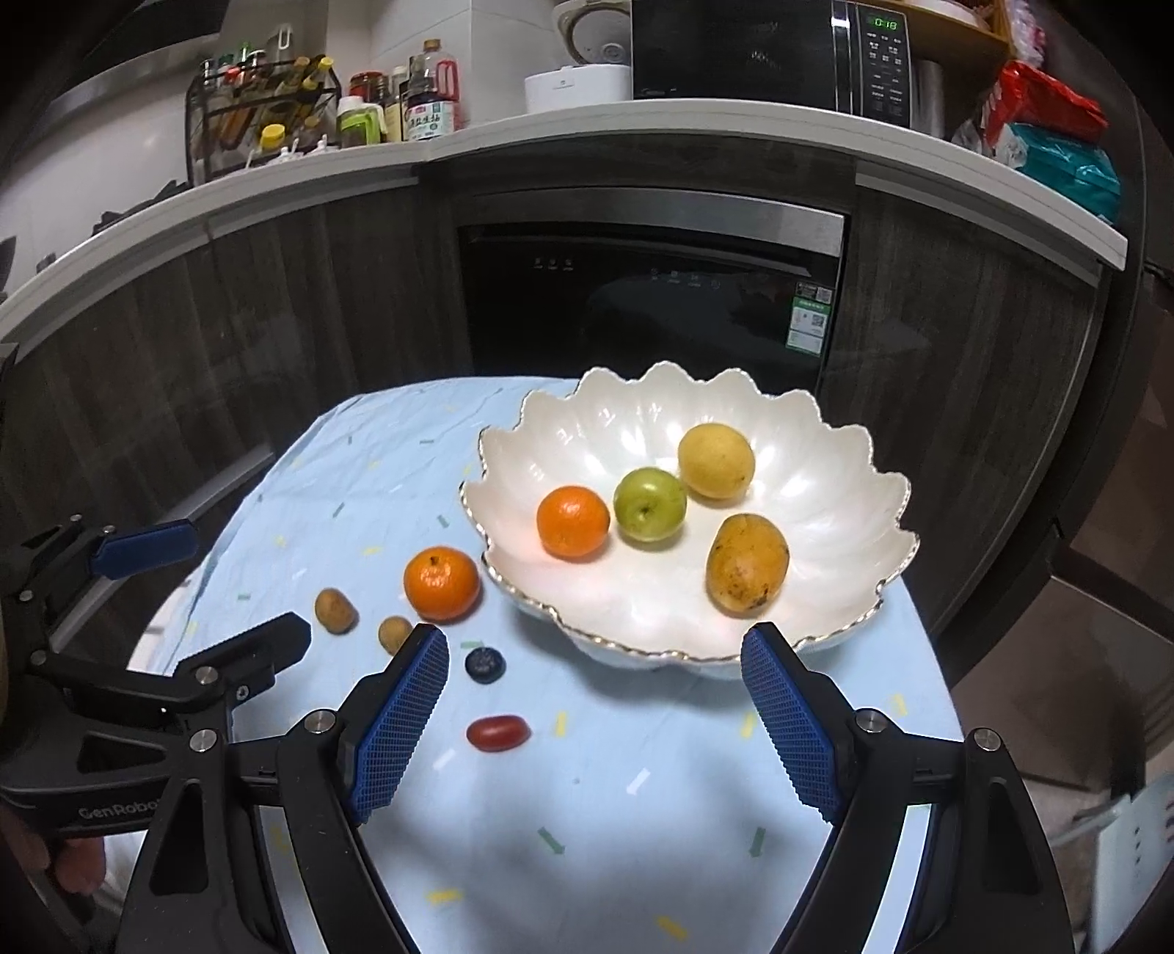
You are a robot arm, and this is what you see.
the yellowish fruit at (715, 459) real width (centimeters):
5.4
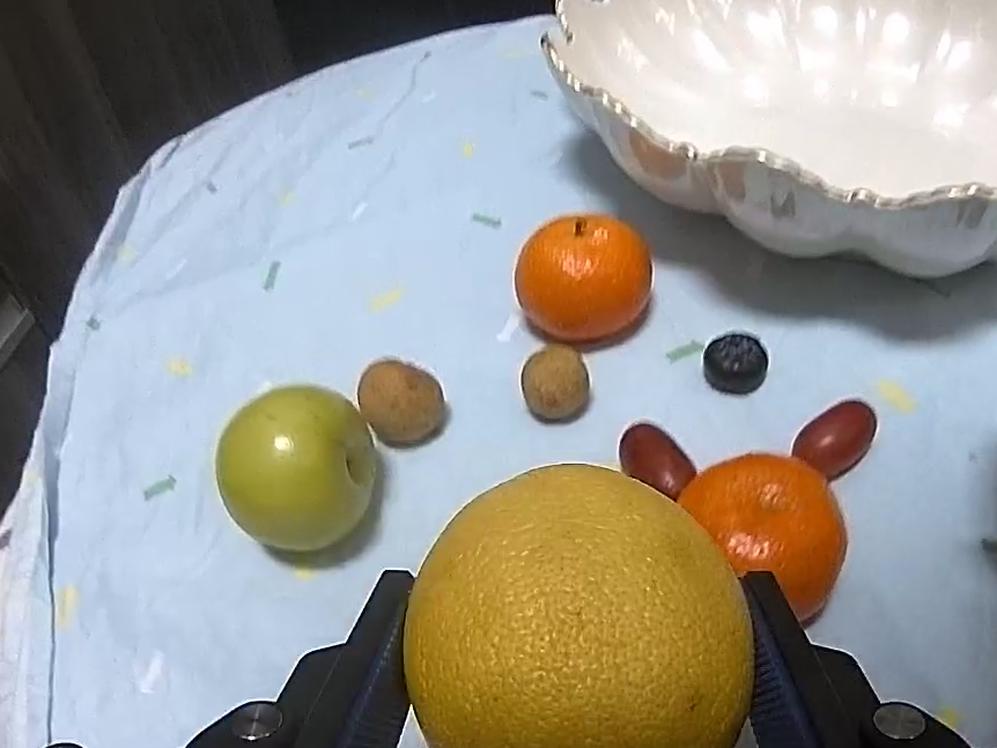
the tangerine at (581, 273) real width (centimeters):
4.5
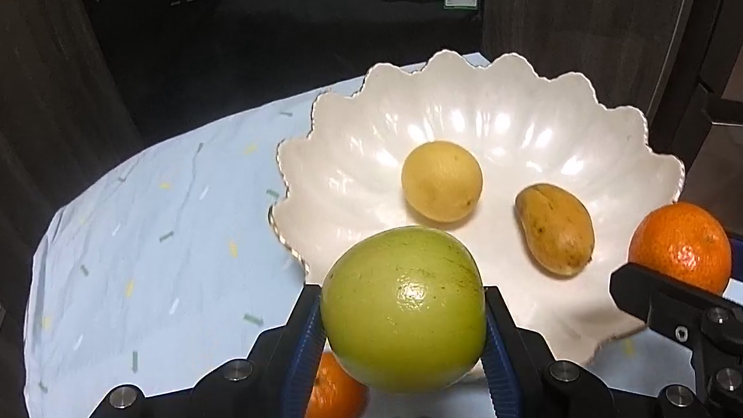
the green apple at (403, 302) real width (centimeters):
4.2
